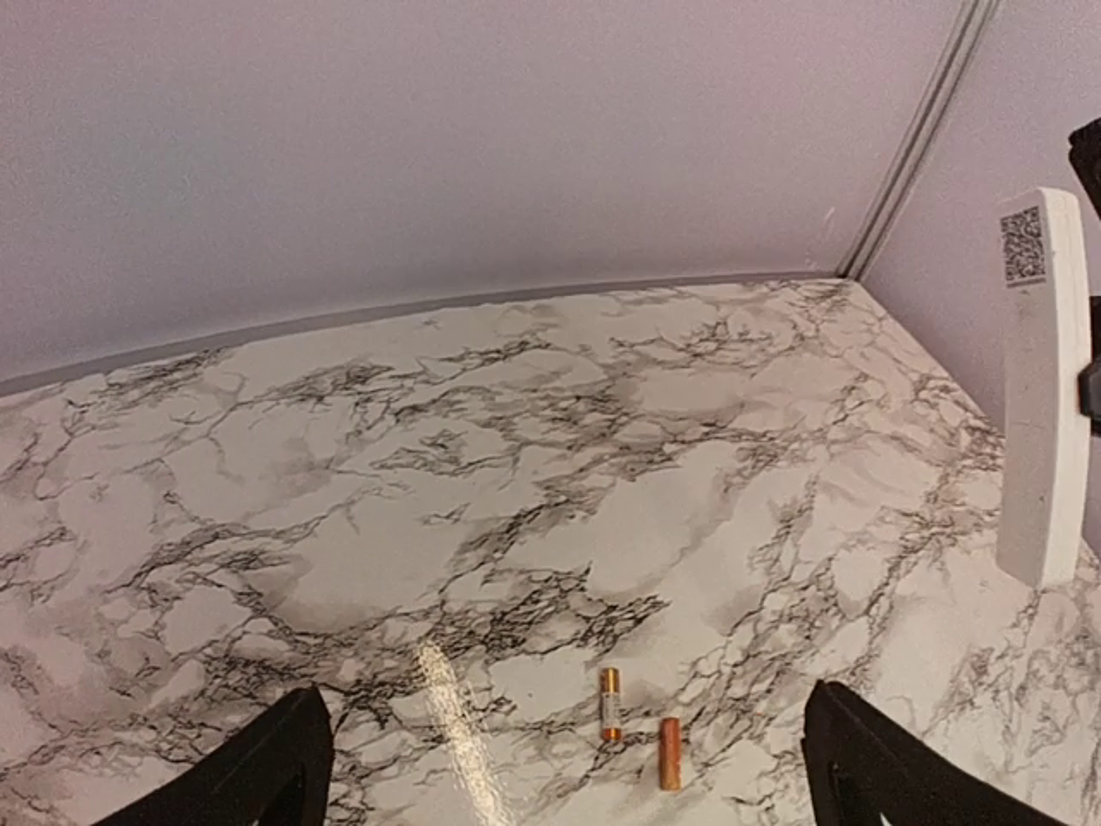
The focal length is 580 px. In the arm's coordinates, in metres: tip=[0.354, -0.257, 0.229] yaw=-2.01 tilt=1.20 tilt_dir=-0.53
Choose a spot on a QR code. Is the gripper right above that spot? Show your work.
QR code: at (1022, 233)
Going straight down, the gripper lands at: (474, 824)
Error right in the image ≈ 0.156 m
Error up in the image ≈ 0.133 m
Image right, in the arm's axes = (cos(yaw), sin(yaw)) = (cos(-2.01), sin(-2.01)) = (-0.425, -0.905)
Image up, in the arm's axes = (-sin(yaw), cos(yaw)) = (0.905, -0.425)
Move = error right * image right + error up * image up = 0.156 * (-0.425, -0.905) + 0.133 * (0.905, -0.425) = (0.054, -0.198) m
New position = tip + move = (0.354, -0.257) + (0.054, -0.198) = (0.408, -0.455) m
Distance to move = sqrt(0.054^2 + (-0.198)^2) = 0.205 m
Lined up (within 0.02 m)? 0.205 >= 0.02, so no
